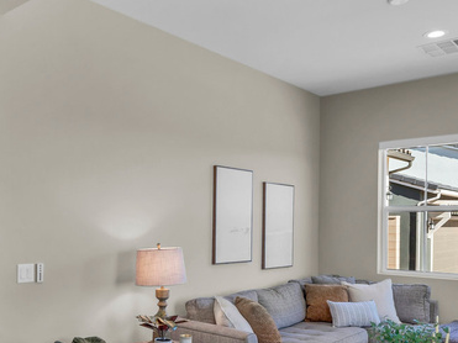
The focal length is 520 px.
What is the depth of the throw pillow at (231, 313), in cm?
388.7
